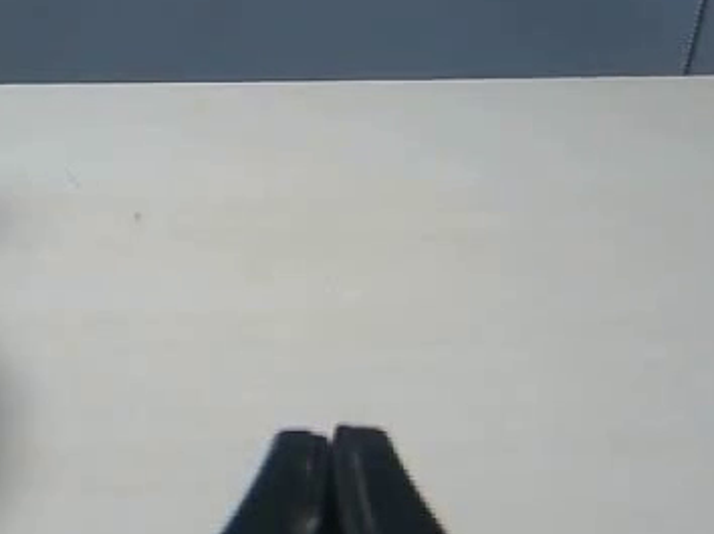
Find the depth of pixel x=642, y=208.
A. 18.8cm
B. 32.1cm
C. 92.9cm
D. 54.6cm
D.
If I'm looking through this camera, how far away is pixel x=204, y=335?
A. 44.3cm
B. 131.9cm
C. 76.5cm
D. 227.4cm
A.
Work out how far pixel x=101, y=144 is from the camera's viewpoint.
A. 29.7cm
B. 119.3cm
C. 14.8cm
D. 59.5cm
D.
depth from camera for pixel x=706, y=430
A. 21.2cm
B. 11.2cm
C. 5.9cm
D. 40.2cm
D.
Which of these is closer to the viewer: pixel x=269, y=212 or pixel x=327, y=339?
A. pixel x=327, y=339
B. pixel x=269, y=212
A.
